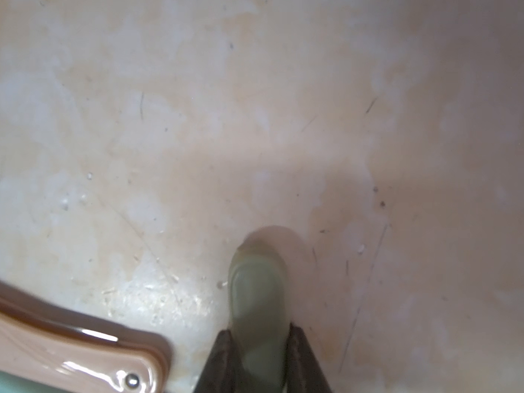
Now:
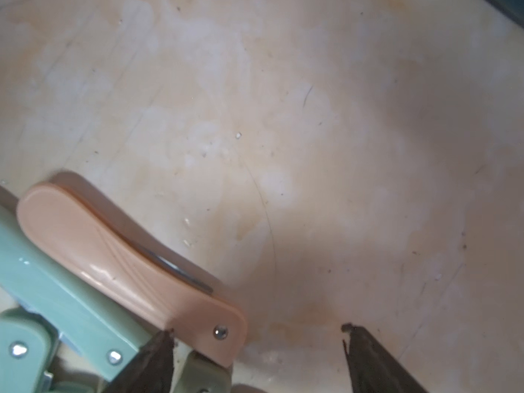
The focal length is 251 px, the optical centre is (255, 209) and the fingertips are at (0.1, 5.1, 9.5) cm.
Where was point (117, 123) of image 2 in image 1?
out of view
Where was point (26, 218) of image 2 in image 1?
out of view
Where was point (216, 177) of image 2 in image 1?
[85, 225]
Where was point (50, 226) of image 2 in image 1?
out of view
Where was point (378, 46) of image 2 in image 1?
[197, 14]
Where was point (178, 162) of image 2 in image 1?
[45, 223]
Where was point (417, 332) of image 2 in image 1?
[357, 318]
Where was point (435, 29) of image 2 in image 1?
out of view
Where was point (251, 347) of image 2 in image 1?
[181, 382]
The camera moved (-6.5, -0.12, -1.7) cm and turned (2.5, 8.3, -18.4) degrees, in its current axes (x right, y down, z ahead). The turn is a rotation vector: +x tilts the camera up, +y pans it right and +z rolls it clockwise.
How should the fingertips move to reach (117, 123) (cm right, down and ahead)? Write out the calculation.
Same point in image 1: out of view, so can't triangulate
Estimated depth ≈ 10.4 cm
Right of the camera ≈ -5.7 cm
Down from the camera ≈ -3.3 cm
Offset = (right, down, depth) - fingertips = (-5.7, -3.3, 10.4) - (0.1, 5.1, 9.5) = (-5.8, -8.4, 0.9) cm
Would the fingertips close on that exact spot? no
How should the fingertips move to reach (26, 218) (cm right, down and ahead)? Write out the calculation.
Same point in image 1: out of view, so can't triangulate
Estimated depth ≈ 9.8 cm
Right of the camera = (x - centre x) × depth / focal length = (26 - 255) × 9.8 / 251 = -8.9 cm
Down from the camera = (y - centre y) × depth / focal length = (218 - 209) × 9.8 / 251 = 0.4 cm
Offset = (right, down, depth) - fingertips = (-8.9, 0.4, 9.8) - (0.1, 5.1, 9.5) = (-9.0, -4.7, 0.3) cm
Would the fingertips close on that exact spot? no
